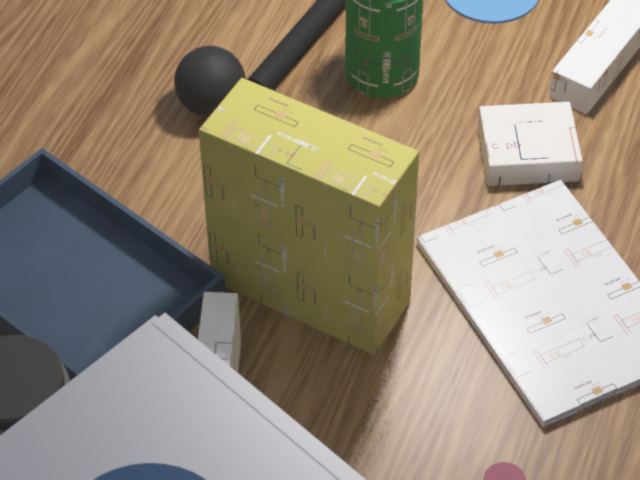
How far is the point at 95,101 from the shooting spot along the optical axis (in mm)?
1687

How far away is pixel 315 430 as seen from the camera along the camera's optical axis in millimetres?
1455

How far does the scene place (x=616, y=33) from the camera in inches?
66.51

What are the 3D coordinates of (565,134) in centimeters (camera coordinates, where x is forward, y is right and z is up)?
(162.0, 22.3, 9.6)

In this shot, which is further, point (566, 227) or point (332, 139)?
point (566, 227)

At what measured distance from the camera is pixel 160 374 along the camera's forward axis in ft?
4.01

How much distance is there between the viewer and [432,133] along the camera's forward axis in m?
1.66

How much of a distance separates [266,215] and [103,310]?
18.8 cm

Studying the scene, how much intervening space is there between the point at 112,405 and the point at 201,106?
0.49 meters

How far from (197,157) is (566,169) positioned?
1.104 feet

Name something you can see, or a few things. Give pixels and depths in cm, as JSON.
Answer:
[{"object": "book", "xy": [544, 298], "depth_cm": 152.7}]

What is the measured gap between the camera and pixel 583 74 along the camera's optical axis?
1656 millimetres

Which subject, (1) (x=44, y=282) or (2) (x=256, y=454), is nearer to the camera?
(2) (x=256, y=454)

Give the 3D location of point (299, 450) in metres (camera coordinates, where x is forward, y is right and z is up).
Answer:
(1.184, -0.014, -0.140)

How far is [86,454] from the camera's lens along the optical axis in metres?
1.18

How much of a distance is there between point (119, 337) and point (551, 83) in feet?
1.57

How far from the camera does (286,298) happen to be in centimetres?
150.9

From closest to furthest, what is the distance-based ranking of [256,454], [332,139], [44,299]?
[256,454] < [332,139] < [44,299]
